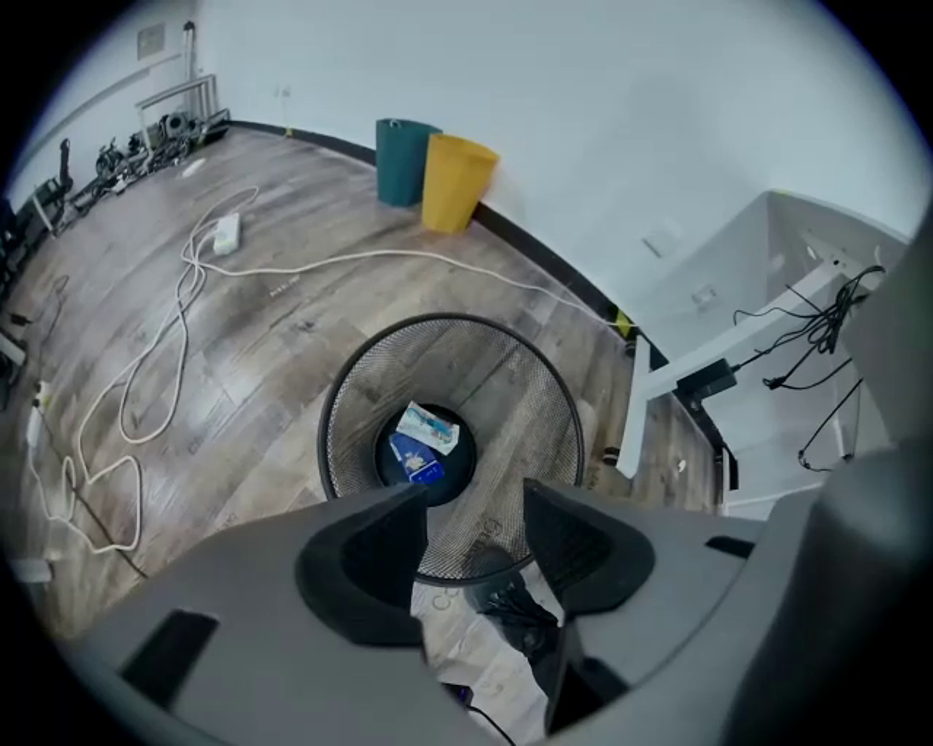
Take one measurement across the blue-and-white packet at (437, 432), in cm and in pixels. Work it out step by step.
Real size: about 11.3 cm
Edges: (402, 415), (457, 443)
Size in the image = sqrt((457 - 402)^2 + (443 - 415)^2) = 62 px
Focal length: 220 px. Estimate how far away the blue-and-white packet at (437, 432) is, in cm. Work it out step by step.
Depth = focal length * real size / size in the image = 220 * 11.3 / 62 = 40.1 cm
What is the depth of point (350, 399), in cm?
41.9
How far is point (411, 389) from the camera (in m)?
0.475
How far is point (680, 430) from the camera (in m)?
0.794
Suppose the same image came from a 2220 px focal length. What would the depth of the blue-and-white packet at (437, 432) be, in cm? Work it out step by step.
Depth = focal length * real size / size in the image = 2220 * 11.3 / 62 = 404.6 cm
